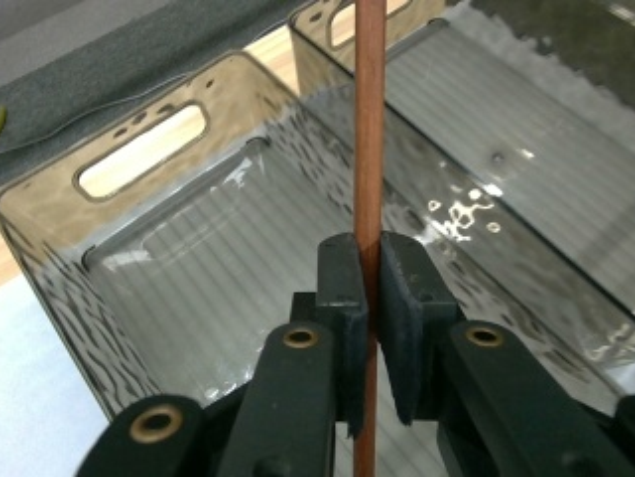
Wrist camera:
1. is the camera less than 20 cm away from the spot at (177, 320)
no
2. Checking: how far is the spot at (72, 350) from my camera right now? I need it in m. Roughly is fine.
The camera is 0.18 m from the spot at (72, 350).
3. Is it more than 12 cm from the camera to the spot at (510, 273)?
yes
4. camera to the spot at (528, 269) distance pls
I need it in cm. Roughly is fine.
Close to 21 cm.
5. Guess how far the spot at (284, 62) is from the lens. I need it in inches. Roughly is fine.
It's 14 in away.
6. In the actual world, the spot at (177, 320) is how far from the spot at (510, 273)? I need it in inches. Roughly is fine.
It's about 8 in.
